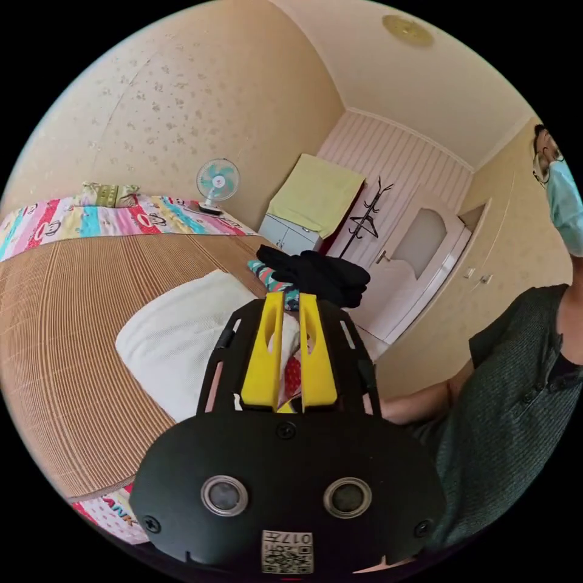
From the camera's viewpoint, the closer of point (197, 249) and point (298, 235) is point (197, 249).
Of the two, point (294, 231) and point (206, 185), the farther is point (294, 231).
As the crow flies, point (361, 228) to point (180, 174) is 2.35 metres.
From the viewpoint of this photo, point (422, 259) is 1.98 metres away.
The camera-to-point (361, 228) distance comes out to 2.27 metres.
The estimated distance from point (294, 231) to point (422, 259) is 1.87 metres.
